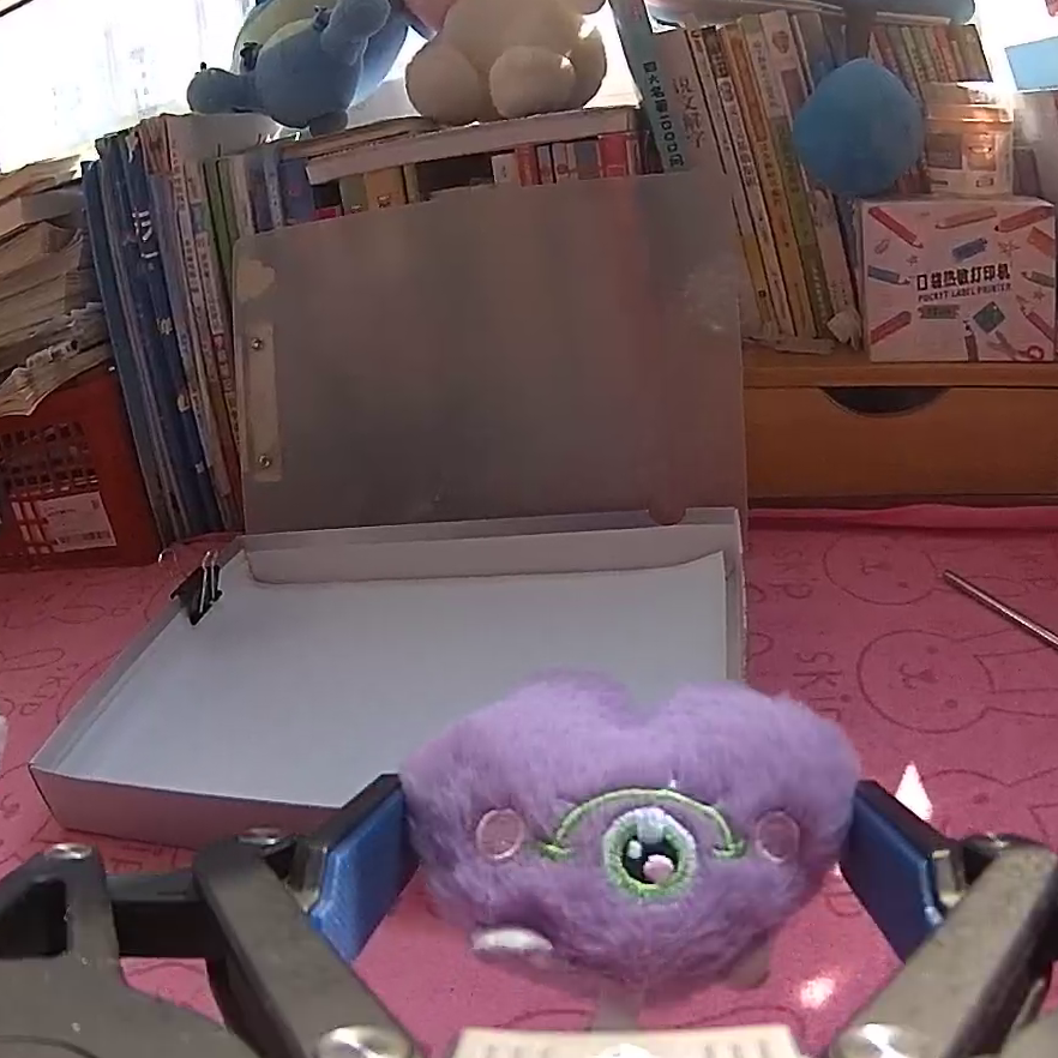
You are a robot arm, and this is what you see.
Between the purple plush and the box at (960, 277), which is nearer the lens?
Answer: purple plush
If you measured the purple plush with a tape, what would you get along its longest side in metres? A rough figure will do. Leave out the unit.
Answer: 0.06
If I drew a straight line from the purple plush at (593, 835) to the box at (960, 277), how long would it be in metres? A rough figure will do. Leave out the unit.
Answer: 0.46
